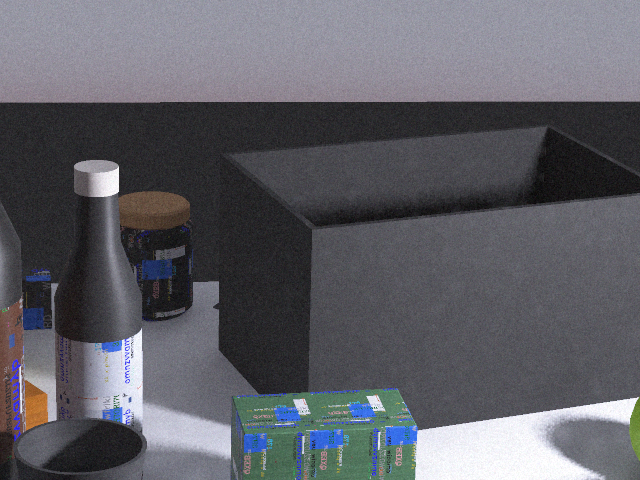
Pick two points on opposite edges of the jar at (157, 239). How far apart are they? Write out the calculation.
Actual size ≈ 11.4 cm
Endpoints: (154, 191), (162, 320)
Size in pixels = √((162 − 154)² + (320 − 191)²) = 129 px
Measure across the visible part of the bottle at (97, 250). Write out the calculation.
Actual size ≈ 17.7 cm
Endpoints: (96, 160), (99, 417)
Size in pixels = √((99 − 96)² + (417 − 160)²) = 257 px
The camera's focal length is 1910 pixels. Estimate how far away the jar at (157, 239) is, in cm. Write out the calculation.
Depth = focal length × actual size / size in pixels = 1910 × 11.4 / 129 = 168.8 cm
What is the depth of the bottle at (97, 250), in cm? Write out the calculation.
Depth = focal length × actual size / size in pixels = 1910 × 17.7 / 257 = 131.5 cm
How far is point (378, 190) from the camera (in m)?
1.597
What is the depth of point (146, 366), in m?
1.556
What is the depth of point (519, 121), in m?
5.871
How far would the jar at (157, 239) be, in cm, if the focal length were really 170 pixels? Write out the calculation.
Depth = focal length × actual size / size in pixels = 170 × 11.4 / 129 = 15.0 cm
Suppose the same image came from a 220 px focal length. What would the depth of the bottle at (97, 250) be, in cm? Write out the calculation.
Depth = focal length × actual size / size in pixels = 220 × 17.7 / 257 = 15.2 cm
